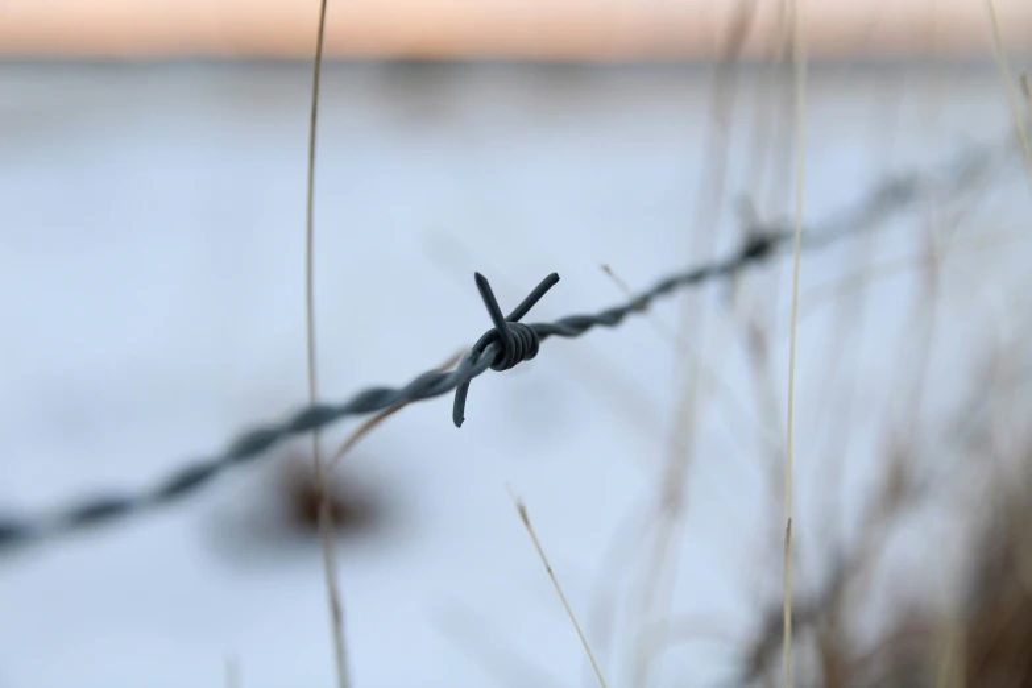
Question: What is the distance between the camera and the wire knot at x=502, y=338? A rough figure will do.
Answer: 26 centimeters

